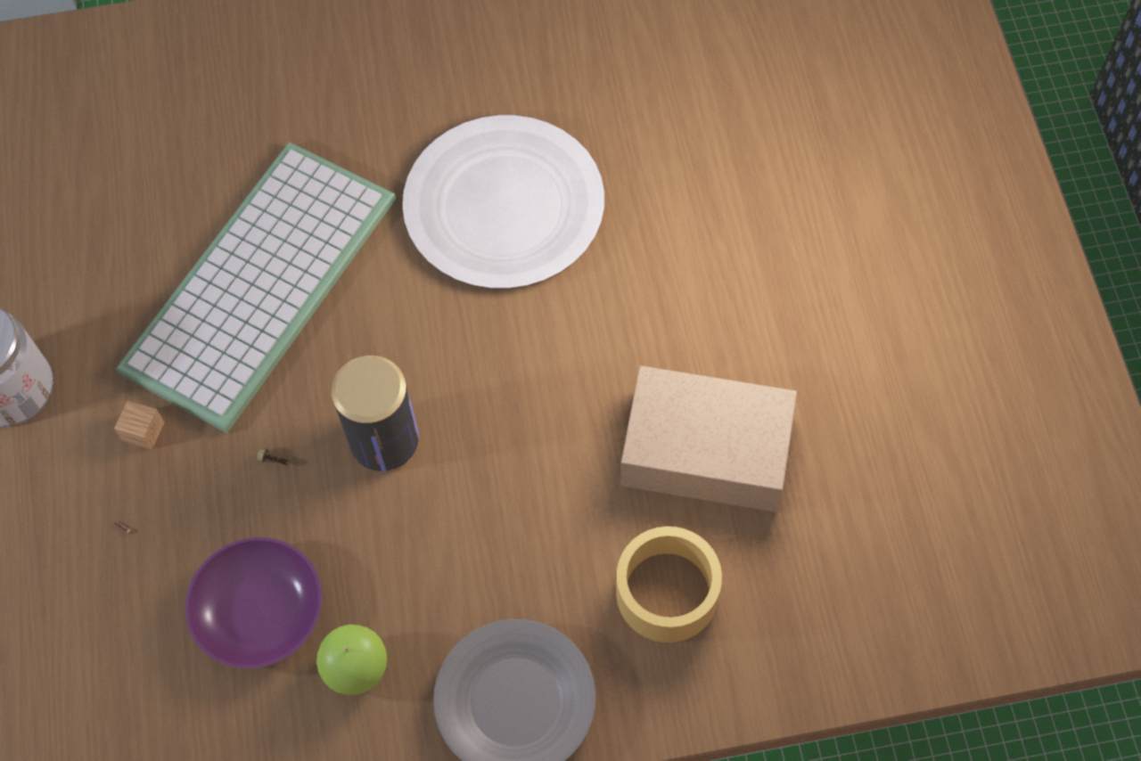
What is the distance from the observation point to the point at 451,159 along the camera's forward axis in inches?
66.19

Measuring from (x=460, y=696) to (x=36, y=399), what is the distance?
0.502 metres

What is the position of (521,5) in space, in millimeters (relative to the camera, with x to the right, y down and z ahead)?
(-54, -408, 1778)

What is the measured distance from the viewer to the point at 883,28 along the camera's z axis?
1.755 metres

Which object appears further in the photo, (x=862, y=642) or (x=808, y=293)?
(x=808, y=293)

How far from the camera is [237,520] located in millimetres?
1526

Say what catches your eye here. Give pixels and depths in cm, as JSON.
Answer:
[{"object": "bolt", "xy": [266, 455], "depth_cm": 154.3}, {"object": "plate", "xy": [514, 694], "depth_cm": 144.6}]

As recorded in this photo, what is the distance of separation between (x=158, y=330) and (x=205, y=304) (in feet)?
0.170

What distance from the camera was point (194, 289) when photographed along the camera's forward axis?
1.614 meters

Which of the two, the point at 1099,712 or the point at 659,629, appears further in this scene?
the point at 1099,712

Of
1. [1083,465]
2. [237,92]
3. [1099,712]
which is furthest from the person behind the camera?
[1099,712]

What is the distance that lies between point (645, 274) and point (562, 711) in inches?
17.74

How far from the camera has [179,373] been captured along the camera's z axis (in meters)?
1.574

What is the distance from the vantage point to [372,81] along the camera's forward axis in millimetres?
1738

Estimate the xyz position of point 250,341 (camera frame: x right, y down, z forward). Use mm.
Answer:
(-312, -38, 1588)

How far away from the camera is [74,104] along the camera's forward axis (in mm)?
1733

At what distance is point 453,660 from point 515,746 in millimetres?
93

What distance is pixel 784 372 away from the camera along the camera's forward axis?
1.581 m
